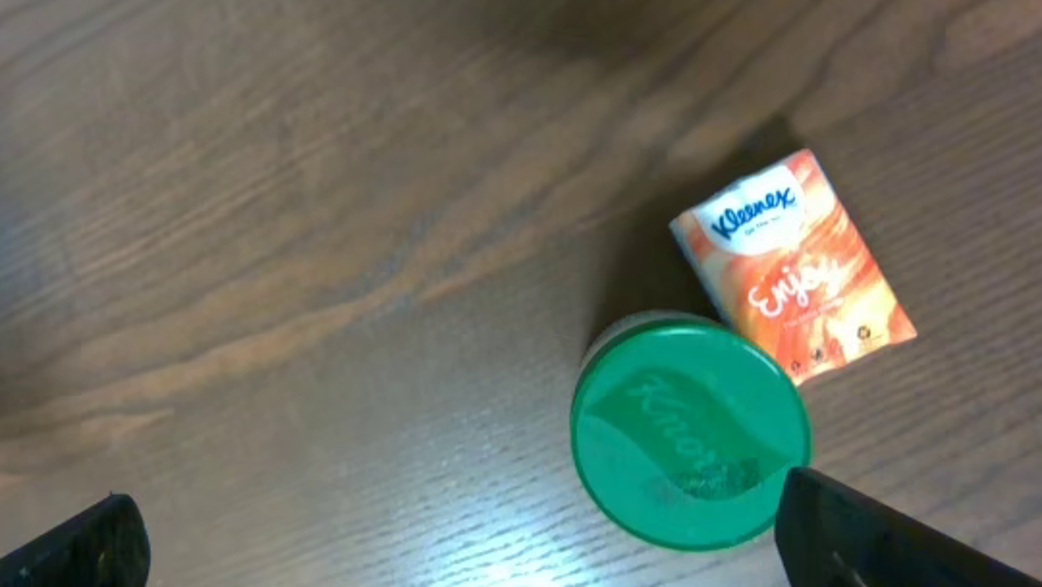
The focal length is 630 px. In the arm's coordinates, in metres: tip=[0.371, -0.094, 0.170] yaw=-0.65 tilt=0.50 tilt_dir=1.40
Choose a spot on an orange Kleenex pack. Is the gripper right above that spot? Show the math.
Orange Kleenex pack: at (770, 242)
Going straight down, the gripper lands at: (548, 395)
Gap right in the image ≈ 0.079 m
Gap up in the image ≈ 0.060 m
Image right, in the arm's axes = (cos(yaw), sin(yaw)) = (cos(-0.65), sin(-0.65)) = (0.796, -0.605)
Image up, in the arm's axes = (-sin(yaw), cos(yaw)) = (0.605, 0.796)
Move = gap right × image right + gap up × image up = 0.079 × (0.796, -0.605) + 0.060 × (0.605, 0.796) = (0.099, 0.000) m
Target = tip + move = (0.371, -0.094) + (0.099, 0.000) = (0.470, -0.094) m
Length of the move = √(0.099² + 0.000²) = 0.099 m
Lined up (within 0.02 m)? 0.099 ≥ 0.02, so no
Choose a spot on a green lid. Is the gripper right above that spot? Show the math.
Green lid: at (689, 416)
Going straight down, the gripper lands at: (548, 395)
Gap right in the image ≈ 0.047 m
Gap up in the image ≈ 0.007 m, after correcting for the viewing angle (in raw pixels, the point is below the landing spot)
Image right, in the arm's axes = (cos(yaw), sin(yaw)) = (cos(-0.65), sin(-0.65)) = (0.796, -0.605)
Image up, in the arm's axes = (-sin(yaw), cos(yaw)) = (0.605, 0.796)
Move = gap right × image right + gap up × image up = 0.047 × (0.796, -0.605) + 0.007 × (0.605, 0.796) = (0.042, -0.023) m
Target = tip + move = (0.371, -0.094) + (0.042, -0.023) = (0.413, -0.117) m
Length of the move = √(0.042² + (-0.023)²) = 0.048 m
Lined up (within 0.02 m)? 0.048 ≥ 0.02, so no
